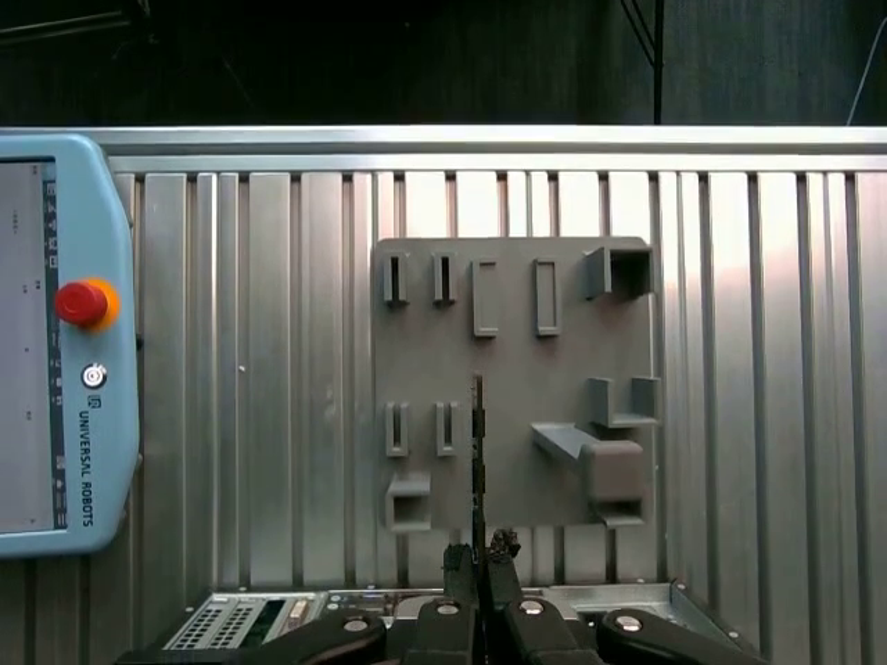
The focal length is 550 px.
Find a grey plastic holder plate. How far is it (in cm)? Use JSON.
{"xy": [513, 311], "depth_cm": 41.4}
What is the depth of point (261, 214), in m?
0.42
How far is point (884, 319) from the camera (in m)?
0.43
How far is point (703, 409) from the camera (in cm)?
42.1
